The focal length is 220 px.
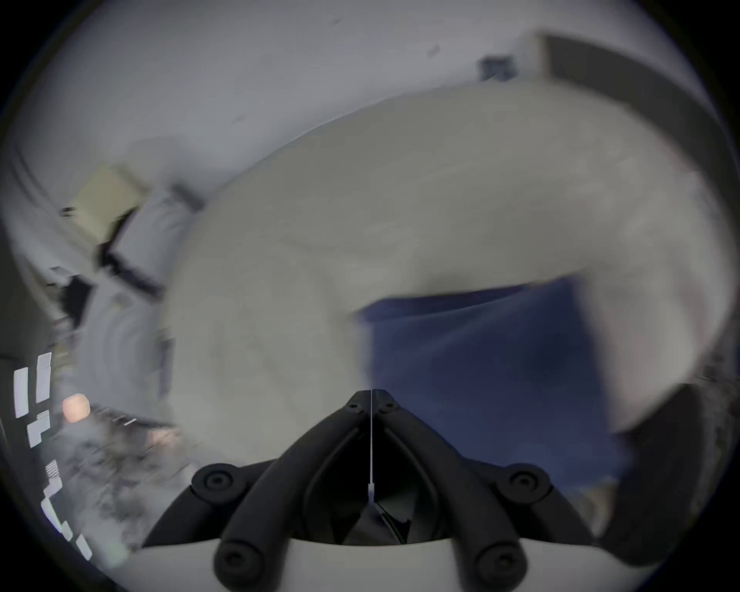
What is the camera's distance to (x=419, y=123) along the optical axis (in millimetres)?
373

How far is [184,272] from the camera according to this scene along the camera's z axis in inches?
31.88

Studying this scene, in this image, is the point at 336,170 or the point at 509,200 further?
the point at 336,170

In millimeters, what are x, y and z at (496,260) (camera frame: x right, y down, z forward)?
(128, -37, 197)

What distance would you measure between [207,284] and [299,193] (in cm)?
44.6

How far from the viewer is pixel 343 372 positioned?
0.239 meters

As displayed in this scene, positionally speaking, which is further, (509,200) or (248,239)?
(248,239)

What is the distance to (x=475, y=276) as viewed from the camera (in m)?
0.203

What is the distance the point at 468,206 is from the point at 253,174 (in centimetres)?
122.4

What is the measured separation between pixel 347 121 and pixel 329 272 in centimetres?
67.1

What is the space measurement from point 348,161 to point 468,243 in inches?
14.05

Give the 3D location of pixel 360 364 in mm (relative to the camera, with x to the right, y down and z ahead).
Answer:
(-11, 74, 232)

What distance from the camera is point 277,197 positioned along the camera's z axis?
55.2cm

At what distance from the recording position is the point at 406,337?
22.1 cm

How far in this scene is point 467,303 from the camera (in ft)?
0.651

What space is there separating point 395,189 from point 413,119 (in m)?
0.271

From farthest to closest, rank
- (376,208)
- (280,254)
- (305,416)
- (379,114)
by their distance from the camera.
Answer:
(379,114), (280,254), (376,208), (305,416)

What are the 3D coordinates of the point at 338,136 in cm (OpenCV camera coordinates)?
(-9.9, -50.0, 55.9)

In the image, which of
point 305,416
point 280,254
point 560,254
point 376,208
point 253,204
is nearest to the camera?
point 560,254

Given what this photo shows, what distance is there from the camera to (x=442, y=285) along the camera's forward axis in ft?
0.712

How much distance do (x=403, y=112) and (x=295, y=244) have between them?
453mm

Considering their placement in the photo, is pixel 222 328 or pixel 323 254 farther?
pixel 222 328

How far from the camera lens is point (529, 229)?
18.8 centimetres
